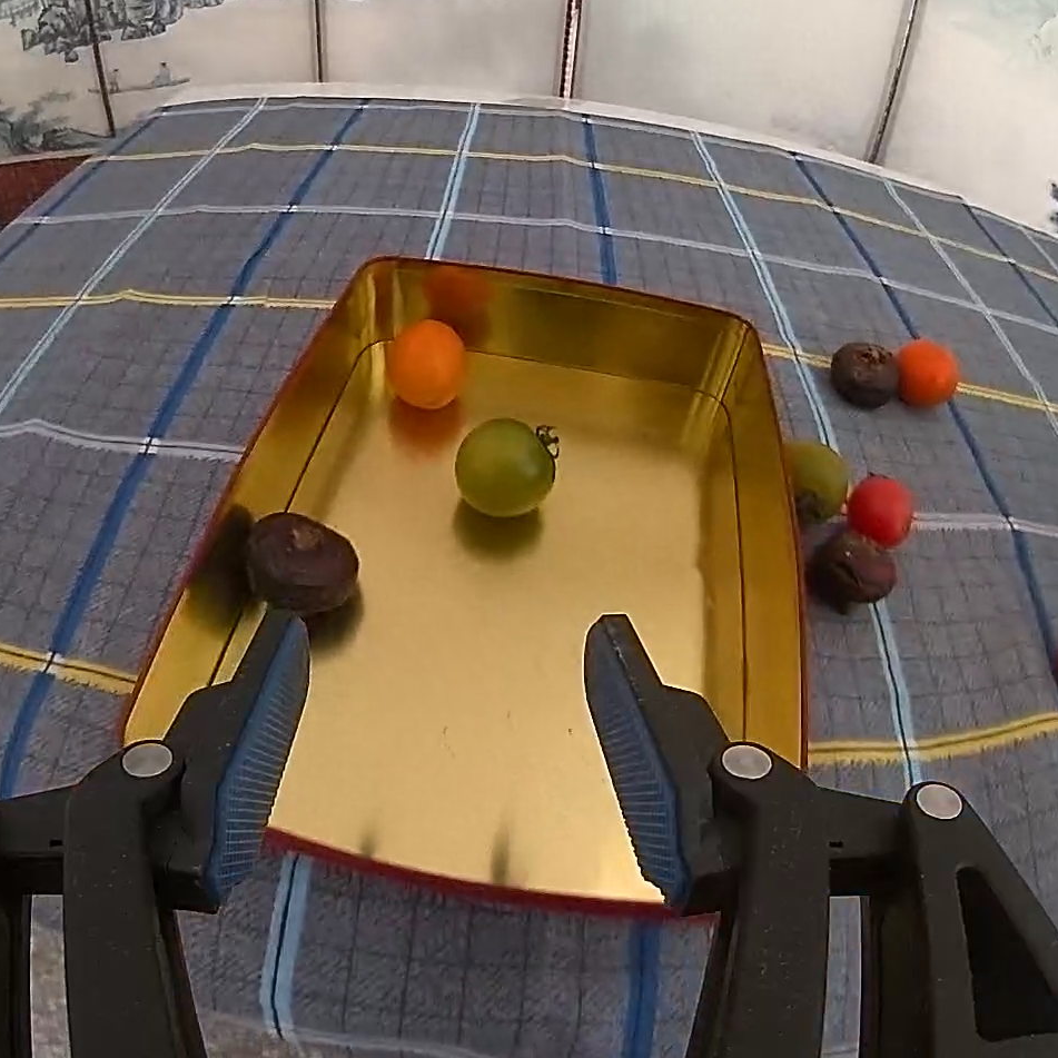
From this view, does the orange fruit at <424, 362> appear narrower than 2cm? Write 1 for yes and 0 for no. 0
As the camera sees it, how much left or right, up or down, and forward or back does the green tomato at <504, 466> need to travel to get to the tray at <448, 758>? 2.0cm to the left / 8.9cm down / 4.3cm back
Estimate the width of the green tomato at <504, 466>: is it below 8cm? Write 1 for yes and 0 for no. 1
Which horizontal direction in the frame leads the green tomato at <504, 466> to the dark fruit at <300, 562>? left
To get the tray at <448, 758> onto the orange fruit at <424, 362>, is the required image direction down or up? up
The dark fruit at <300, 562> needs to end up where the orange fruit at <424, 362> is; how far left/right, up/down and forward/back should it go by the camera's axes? 3.8cm to the right / 7.2cm up / 6.6cm forward
